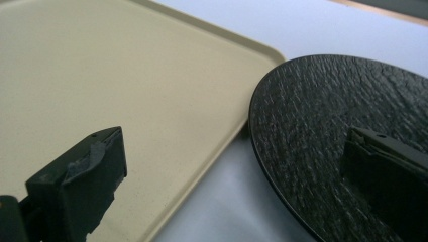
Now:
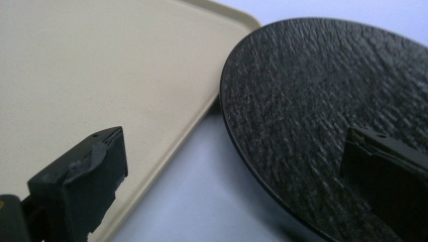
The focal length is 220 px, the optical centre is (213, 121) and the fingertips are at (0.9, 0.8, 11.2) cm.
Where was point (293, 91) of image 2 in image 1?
[315, 122]
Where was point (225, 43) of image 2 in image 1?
[252, 74]
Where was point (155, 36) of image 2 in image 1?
[188, 64]
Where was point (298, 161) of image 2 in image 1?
[322, 189]
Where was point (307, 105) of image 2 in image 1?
[329, 136]
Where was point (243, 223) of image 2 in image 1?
out of view
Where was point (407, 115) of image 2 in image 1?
out of view
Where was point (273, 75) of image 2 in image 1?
[296, 106]
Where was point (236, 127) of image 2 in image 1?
[264, 153]
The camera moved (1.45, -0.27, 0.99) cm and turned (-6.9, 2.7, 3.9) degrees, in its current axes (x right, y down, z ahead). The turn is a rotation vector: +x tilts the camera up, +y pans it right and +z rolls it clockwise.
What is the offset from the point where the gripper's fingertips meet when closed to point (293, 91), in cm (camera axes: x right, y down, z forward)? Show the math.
Match in image 1: (315, 122)
Lens distortion: small
Without the rotation = (315, 122) rotated by (6.9, -2.7, -3.9) degrees = (302, 89)
Disparity in x = 302 - 293 = 9 px, too small to triangulate
Depth: about 17.0 cm
Right of the camera = (x - centre x) * depth / focal length = (293 - 213) * 17.0 / 220 = 6.2 cm
Down from the camera = (y - centre y) * depth / focal length = (91 - 121) * 17.0 / 220 = -2.3 cm
From the fingertips = (right, down, depth) - fingertips = (6.2, -2.3, 17.0) - (0.9, 0.8, 11.2) = (5.3, -3.1, 5.8) cm
Would the fingertips close on that exact spot? no
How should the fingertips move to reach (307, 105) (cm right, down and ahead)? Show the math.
Match in image 1: (329, 136)
Lens distortion: small
Without the rotation = (329, 136) rotated by (6.9, -2.7, -3.9) degrees = (316, 102)
Disparity in x = 316 - 307 = 9 px, too small to triangulate
Depth: about 16.4 cm
Right of the camera = (x - centre x) * depth / focal length = (307 - 213) * 16.4 / 220 = 7.0 cm
Down from the camera = (y - centre y) * depth / focal length = (105 - 121) * 16.4 / 220 = -1.2 cm
From the fingertips = (right, down, depth) - fingertips = (7.0, -1.2, 16.4) - (0.9, 0.8, 11.2) = (6.1, -2.0, 5.2) cm
Would the fingertips close on that exact spot? no
